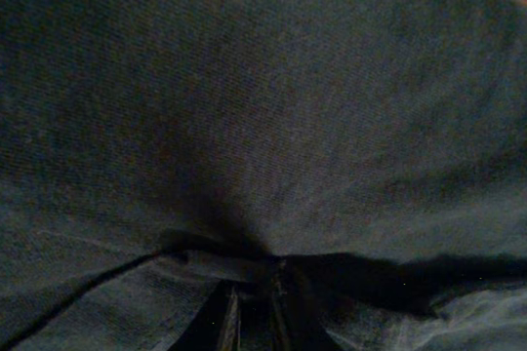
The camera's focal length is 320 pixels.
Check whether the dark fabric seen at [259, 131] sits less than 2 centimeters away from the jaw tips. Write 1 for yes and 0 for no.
0
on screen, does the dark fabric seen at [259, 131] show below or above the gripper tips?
above
